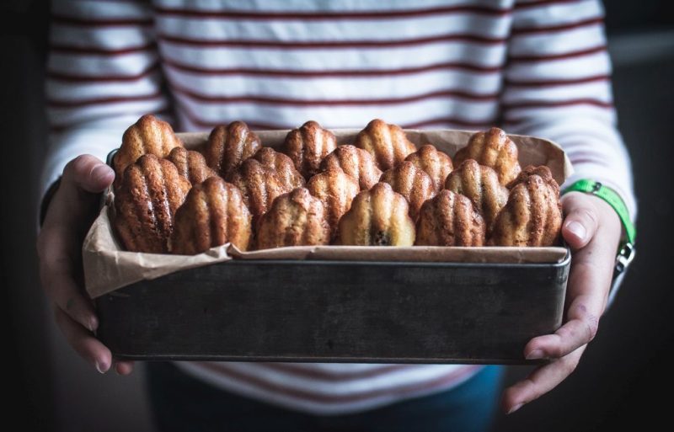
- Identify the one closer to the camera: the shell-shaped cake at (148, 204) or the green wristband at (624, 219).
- The shell-shaped cake
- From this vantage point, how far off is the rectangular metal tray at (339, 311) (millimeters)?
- 669 mm
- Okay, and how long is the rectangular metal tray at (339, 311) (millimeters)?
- 273 mm
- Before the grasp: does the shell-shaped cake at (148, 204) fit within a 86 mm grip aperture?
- Yes
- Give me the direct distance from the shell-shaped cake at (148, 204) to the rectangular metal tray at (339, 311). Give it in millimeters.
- 135 mm
